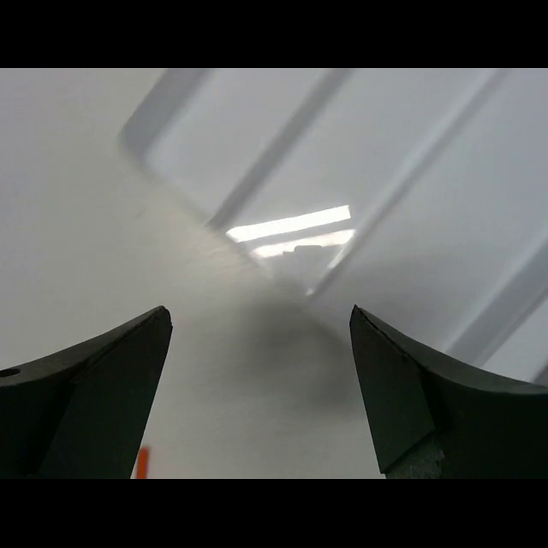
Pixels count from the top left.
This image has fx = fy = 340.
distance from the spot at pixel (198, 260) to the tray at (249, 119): 10.8 cm
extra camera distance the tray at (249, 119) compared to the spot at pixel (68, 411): 16.3 cm
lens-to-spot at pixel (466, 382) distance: 7.1 cm
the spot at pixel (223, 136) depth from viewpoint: 24.2 cm
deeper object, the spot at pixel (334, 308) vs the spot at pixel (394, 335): The spot at pixel (334, 308)
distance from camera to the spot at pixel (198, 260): 25.2 cm
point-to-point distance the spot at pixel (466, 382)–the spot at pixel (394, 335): 4.0 cm
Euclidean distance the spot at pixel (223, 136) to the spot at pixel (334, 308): 14.8 cm
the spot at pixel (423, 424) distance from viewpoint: 7.9 cm
